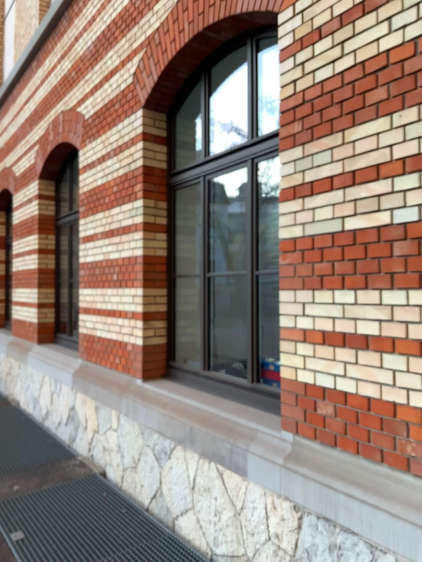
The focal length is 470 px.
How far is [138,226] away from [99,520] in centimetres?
237

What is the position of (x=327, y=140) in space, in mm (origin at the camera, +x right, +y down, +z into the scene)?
(591, -677, 2357)

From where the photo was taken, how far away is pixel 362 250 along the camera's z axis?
85.7 inches

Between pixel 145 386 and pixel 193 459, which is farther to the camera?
pixel 145 386

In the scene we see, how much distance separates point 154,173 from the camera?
4.14 m

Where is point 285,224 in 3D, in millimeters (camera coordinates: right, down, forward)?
(421, -284, 2605)

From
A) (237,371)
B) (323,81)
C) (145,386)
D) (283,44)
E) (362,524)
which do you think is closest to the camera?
(362,524)

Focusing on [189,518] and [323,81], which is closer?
[323,81]

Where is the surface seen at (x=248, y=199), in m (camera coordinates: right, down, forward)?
(0.27, -0.52, 3.25)

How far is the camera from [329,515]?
86.5 inches

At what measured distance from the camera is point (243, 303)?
3.26m

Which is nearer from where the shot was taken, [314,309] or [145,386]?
[314,309]

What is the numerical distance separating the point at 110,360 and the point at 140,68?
2733mm

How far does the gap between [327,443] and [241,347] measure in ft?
3.69

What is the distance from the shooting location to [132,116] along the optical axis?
4.36 meters

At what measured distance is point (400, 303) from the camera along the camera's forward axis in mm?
2014

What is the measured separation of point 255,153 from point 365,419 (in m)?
1.89

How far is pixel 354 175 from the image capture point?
2221 mm

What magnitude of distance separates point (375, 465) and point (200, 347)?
2.42m

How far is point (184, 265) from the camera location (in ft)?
14.3

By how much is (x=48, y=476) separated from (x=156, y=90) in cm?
349

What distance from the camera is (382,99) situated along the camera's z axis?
209 cm

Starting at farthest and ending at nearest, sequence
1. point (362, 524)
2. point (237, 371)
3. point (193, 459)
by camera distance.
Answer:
point (237, 371)
point (193, 459)
point (362, 524)
